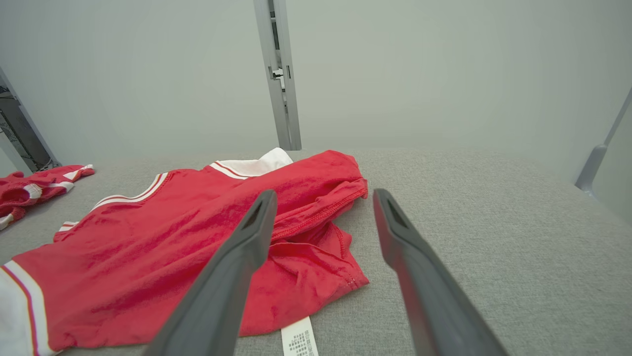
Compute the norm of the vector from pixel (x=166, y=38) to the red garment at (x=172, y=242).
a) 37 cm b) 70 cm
b) 70 cm
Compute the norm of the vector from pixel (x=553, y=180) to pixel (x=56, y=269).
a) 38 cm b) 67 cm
b) 67 cm
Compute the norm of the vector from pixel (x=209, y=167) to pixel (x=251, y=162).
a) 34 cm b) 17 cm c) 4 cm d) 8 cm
d) 8 cm
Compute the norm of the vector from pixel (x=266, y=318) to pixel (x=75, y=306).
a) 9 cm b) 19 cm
b) 19 cm
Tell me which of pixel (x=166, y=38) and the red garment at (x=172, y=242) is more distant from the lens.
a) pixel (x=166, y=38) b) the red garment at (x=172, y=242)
a) pixel (x=166, y=38)
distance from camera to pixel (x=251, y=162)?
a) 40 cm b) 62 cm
a) 40 cm
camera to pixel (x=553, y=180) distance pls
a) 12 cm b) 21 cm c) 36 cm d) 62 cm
c) 36 cm
